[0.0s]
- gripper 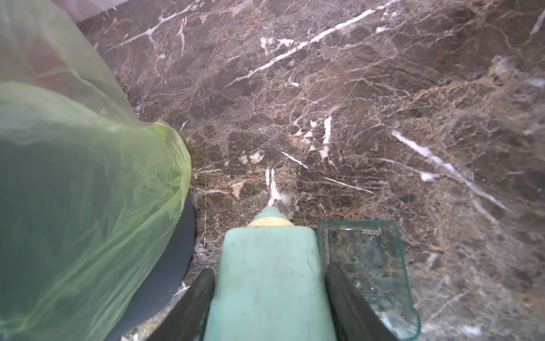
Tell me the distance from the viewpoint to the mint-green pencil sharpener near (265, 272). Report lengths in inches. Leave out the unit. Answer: 3.3
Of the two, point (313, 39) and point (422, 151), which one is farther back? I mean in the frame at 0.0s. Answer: point (313, 39)
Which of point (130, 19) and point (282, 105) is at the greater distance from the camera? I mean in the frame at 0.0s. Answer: point (130, 19)
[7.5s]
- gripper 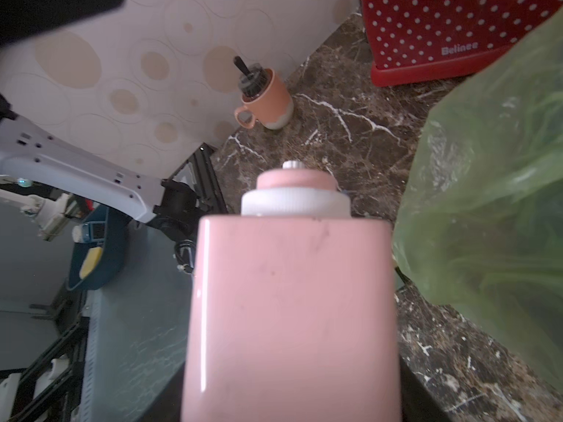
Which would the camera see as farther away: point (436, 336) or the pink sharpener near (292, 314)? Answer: point (436, 336)
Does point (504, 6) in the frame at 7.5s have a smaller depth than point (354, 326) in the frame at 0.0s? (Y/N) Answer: N
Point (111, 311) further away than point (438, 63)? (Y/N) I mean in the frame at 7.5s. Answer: Y
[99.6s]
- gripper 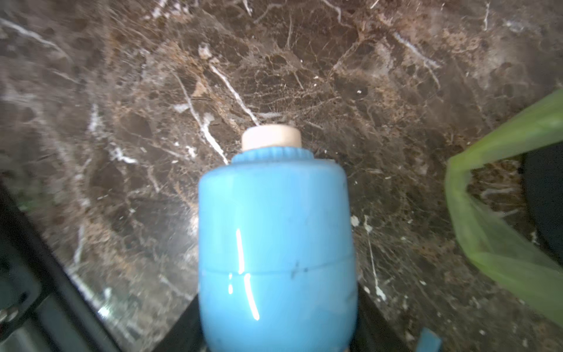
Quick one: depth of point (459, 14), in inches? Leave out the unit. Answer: 6.8
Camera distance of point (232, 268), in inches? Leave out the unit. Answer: 2.5
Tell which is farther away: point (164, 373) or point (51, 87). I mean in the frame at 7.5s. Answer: point (51, 87)
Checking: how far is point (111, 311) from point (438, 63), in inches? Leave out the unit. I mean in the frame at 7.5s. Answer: 34.1
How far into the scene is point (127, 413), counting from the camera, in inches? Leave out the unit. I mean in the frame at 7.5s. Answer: 2.6
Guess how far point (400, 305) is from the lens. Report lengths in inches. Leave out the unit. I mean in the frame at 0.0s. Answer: 5.3
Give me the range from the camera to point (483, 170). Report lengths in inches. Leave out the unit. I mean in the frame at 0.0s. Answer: 5.4
